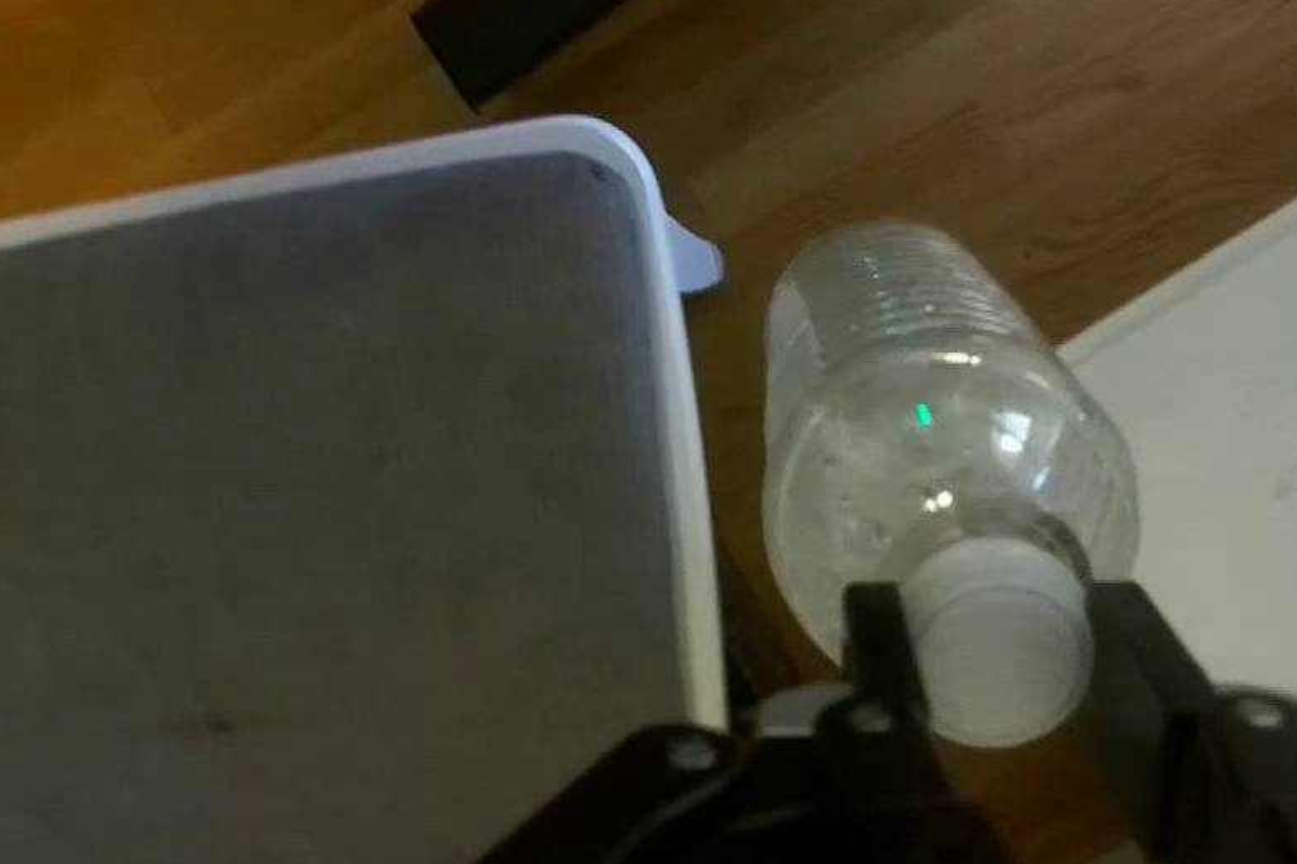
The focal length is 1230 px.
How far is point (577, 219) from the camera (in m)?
0.502
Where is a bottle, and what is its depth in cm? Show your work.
Location: (946, 453)
Opposite edges: (787, 601), (1072, 374)
Size in the image = √((1072 − 787)² + (601 − 374)²) = 364 px
Actual size ≈ 6.1 cm
Depth = focal length × actual size / size in the image = 1230 × 6.1 / 364 = 20.6 cm
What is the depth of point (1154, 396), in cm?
35.2
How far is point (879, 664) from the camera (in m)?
0.143
